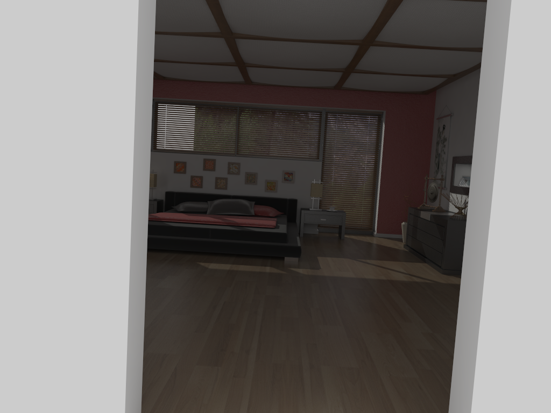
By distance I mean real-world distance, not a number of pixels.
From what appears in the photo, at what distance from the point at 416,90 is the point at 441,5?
3.88m

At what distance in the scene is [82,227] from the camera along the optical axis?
5.32 ft

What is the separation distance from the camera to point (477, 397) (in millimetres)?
1641

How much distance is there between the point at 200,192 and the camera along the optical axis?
7931 mm

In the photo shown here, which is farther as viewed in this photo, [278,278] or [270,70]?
[270,70]

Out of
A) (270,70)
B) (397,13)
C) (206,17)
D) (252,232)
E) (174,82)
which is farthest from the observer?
(174,82)

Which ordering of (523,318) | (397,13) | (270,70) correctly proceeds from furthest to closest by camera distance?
1. (270,70)
2. (397,13)
3. (523,318)

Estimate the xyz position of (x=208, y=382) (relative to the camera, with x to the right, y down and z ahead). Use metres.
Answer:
(-0.33, 0.88, 2.38)

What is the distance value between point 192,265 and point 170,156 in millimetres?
3360

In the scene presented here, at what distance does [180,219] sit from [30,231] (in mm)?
4415

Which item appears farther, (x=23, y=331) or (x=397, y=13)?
(x=397, y=13)

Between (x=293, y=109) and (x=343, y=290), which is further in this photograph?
(x=293, y=109)

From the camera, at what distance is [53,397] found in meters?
1.67

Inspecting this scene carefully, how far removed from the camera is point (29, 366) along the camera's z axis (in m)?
1.67

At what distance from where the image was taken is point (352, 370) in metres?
2.63

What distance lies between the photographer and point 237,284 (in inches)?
171

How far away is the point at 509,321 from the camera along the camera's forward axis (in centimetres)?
162

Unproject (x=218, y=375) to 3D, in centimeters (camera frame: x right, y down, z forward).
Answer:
(-29, 87, 247)

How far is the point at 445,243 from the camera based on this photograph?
531 cm

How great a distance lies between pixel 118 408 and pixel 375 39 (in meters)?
4.03

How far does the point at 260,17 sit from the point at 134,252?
297 centimetres

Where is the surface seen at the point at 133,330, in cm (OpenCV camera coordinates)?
(-51, 45, 171)

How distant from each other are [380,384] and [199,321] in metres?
1.34
